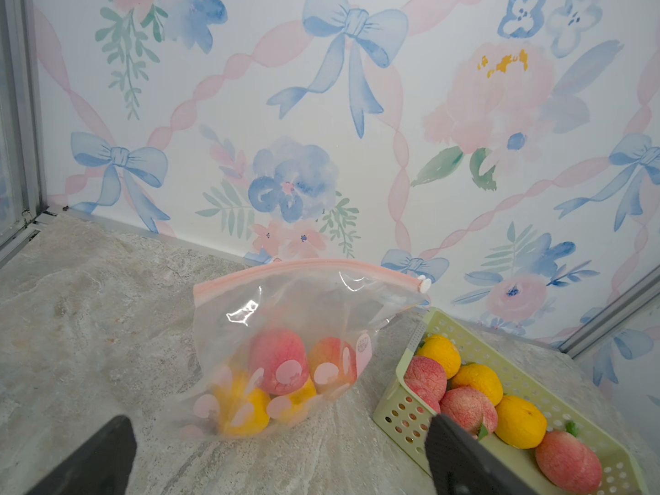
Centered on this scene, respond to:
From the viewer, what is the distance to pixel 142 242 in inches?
17.67

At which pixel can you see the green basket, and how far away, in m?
[395,415], 0.390 m

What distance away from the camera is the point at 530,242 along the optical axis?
679mm

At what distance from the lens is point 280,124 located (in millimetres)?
462

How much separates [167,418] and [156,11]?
449mm

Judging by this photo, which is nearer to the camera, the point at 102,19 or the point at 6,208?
the point at 102,19

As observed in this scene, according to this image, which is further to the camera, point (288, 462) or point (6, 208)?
point (6, 208)

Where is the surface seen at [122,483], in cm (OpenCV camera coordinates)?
(-5.9, 6.3, 7.8)

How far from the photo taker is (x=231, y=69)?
410 mm

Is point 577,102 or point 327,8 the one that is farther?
point 577,102

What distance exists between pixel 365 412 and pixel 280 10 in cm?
50.1

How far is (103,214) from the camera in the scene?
1.529 feet

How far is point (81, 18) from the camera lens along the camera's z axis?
13.50 inches

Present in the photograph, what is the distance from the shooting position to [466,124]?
1.734 ft

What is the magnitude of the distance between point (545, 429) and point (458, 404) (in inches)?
5.60

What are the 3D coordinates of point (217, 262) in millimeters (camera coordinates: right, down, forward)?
(-193, 24, 497)

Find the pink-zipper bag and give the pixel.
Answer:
(292, 307)

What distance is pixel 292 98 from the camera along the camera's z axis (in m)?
0.449

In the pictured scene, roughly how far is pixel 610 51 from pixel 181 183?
661 millimetres
